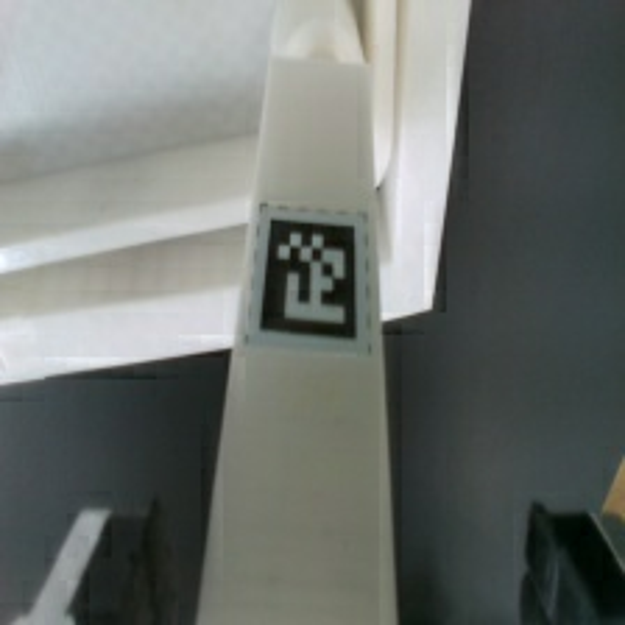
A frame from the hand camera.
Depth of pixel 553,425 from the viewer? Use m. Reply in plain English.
Pixel 553,425 appears at a camera distance of 0.30 metres.
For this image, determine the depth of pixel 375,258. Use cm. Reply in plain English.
Relative to the camera, pixel 375,258 sits at a depth of 10 centimetres.
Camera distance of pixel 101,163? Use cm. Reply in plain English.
The z-distance from the camera to pixel 101,163 is 18 centimetres.
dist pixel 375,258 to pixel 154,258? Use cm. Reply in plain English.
Pixel 375,258 and pixel 154,258 are 12 centimetres apart.
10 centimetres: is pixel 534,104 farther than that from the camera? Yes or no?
Yes
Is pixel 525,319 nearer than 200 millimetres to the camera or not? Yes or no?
No
